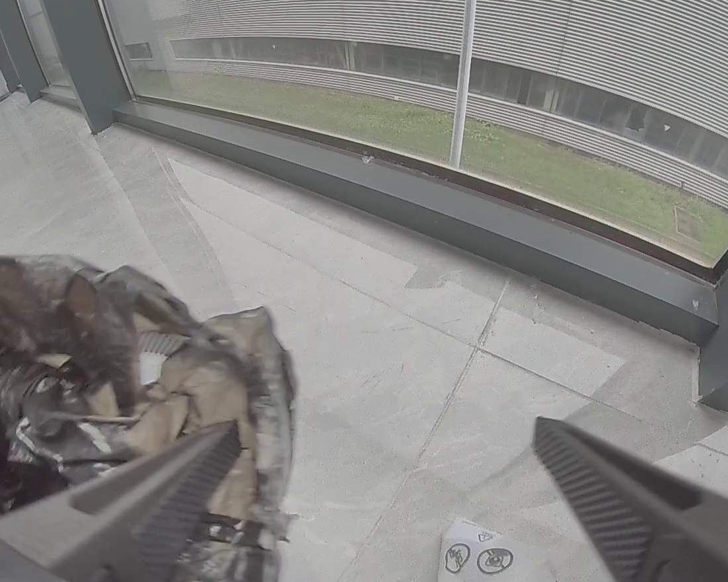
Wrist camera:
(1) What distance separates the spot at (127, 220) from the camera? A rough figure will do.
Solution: 52 centimeters
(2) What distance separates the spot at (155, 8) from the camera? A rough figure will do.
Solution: 51 centimeters
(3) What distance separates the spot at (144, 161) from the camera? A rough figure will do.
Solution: 64 centimeters
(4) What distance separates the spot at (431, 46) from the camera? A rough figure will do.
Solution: 37 centimeters
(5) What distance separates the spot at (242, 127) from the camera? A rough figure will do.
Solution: 60 centimeters
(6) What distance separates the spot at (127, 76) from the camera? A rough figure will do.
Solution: 72 centimeters
